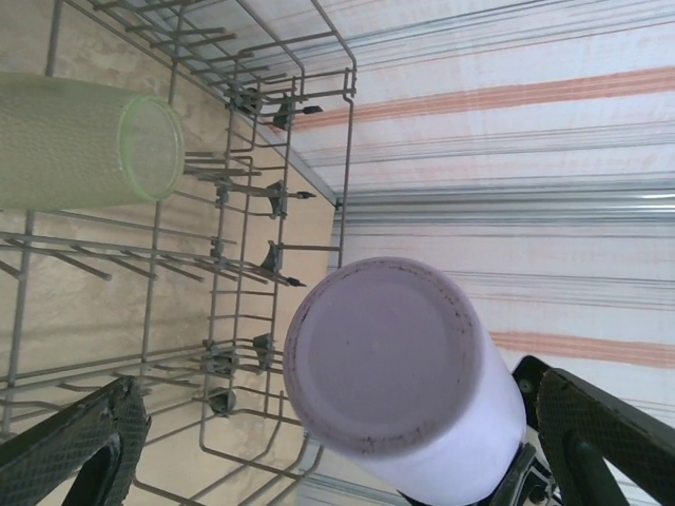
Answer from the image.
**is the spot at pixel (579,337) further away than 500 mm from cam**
yes

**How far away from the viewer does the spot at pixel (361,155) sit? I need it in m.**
I'd estimate 0.710 m.

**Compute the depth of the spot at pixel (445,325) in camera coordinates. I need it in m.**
It's about 0.115 m away.

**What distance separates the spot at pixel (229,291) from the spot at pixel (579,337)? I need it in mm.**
574 mm

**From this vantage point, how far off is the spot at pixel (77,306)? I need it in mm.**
Looks like 348 mm.

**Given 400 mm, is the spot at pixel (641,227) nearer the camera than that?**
no

